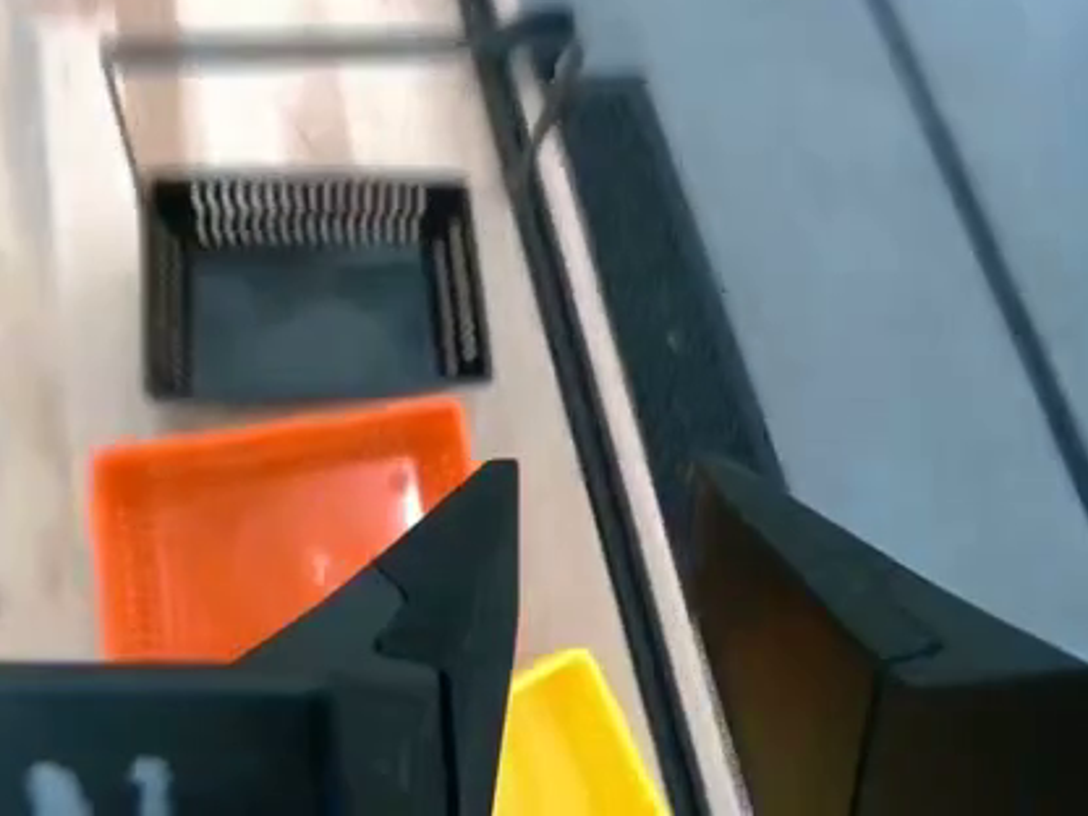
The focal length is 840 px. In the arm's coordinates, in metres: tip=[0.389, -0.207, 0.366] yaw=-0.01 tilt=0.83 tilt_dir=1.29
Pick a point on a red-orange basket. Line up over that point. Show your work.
Red-orange basket: pixel (241, 516)
Spot straight below the gripper: (343, 672)
Offset right in the picture: about -0.059 m
Offset up in the picture: about 0.064 m
Picture right, in the arm's axes = (cos(yaw), sin(yaw)) = (cos(-0.01), sin(-0.01)) = (1.000, -0.010)
Picture up, in the arm's axes = (-sin(yaw), cos(yaw)) = (0.010, 1.000)
Move = offset right * picture right + offset up * picture up = -0.059 * (1.000, -0.010) + 0.064 * (0.010, 1.000) = (-0.058, 0.065) m
New position = tip + move = (0.389, -0.207) + (-0.058, 0.065) = (0.331, -0.142) m
Distance to move = sqrt((-0.058)^2 + 0.065^2) = 0.087 m
Lined up to begin with (within 0.02 m)? 0.087 >= 0.02, so no
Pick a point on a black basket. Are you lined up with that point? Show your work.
Black basket: pixel (312, 265)
Spot straight below the gripper: (343, 672)
Offset right in the picture: about -0.041 m
Offset up in the picture: about 0.205 m
Picture right, in the arm's axes = (cos(yaw), sin(yaw)) = (cos(-0.01), sin(-0.01)) = (1.000, -0.010)
Picture up, in the arm's axes = (-sin(yaw), cos(yaw)) = (0.010, 1.000)
Move = offset right * picture right + offset up * picture up = -0.041 * (1.000, -0.010) + 0.205 * (0.010, 1.000) = (-0.039, 0.205) m
New position = tip + move = (0.389, -0.207) + (-0.039, 0.205) = (0.350, -0.002) m
Distance to move = sqrt((-0.039)^2 + 0.205^2) = 0.209 m
Lined up (within 0.02 m)? 0.209 >= 0.02, so no
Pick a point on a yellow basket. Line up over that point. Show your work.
Yellow basket: pixel (574, 772)
Spot straight below the gripper: (343, 672)
Offset right in the picture: about 0.101 m
Offset up in the picture: about -0.046 m
Picture right, in the arm's axes = (cos(yaw), sin(yaw)) = (cos(-0.01), sin(-0.01)) = (1.000, -0.010)
Picture up, in the arm's axes = (-sin(yaw), cos(yaw)) = (0.010, 1.000)
Move = offset right * picture right + offset up * picture up = 0.101 * (1.000, -0.010) + (-0.046) * (0.010, 1.000) = (0.101, -0.047) m
New position = tip + move = (0.389, -0.207) + (0.101, -0.047) = (0.490, -0.254) m
Distance to move = sqrt(0.101^2 + (-0.047)^2) = 0.111 m
Lined up to begin with (within 0.02 m)? 0.111 >= 0.02, so no
